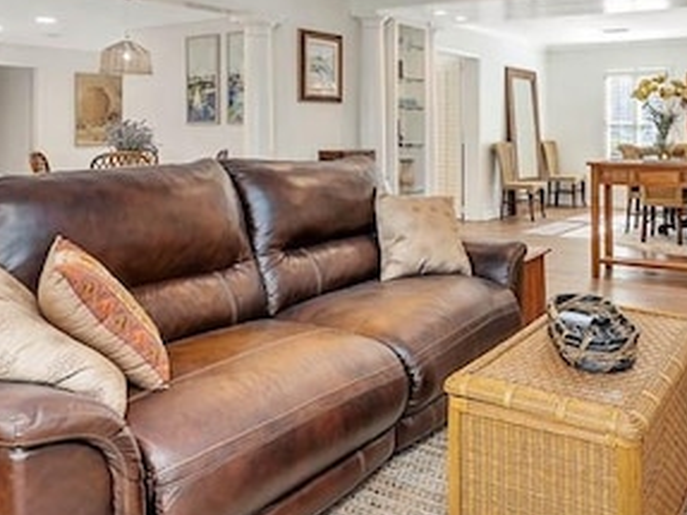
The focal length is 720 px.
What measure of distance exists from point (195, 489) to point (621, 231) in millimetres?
6956

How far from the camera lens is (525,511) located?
173cm

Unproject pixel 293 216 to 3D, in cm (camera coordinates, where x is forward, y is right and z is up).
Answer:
(302, -19, 18)

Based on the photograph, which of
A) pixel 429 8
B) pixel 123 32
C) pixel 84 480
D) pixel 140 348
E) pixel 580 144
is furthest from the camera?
pixel 580 144

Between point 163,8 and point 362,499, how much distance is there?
5536 mm

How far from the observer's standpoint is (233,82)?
7.39 metres

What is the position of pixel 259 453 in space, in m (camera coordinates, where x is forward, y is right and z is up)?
(1.88, -0.19, -0.47)

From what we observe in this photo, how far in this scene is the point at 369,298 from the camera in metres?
2.83

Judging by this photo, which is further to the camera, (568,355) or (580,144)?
(580,144)

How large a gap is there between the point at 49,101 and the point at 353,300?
8.48 metres

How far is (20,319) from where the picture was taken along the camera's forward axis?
1.76 meters

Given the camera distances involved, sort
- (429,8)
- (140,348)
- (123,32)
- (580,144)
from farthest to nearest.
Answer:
(580,144)
(123,32)
(429,8)
(140,348)

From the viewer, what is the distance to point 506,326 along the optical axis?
2.95 meters

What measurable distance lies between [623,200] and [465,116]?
281cm

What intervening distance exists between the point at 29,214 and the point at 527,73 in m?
8.65

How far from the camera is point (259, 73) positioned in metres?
5.62

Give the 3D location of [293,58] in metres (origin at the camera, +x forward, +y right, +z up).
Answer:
(5.77, -0.38, 1.60)

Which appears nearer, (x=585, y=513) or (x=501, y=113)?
(x=585, y=513)

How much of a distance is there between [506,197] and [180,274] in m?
7.26

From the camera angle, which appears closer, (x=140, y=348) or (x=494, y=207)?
(x=140, y=348)

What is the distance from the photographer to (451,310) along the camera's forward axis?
2723mm

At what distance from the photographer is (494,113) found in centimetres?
914

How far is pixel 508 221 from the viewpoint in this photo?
8.96m
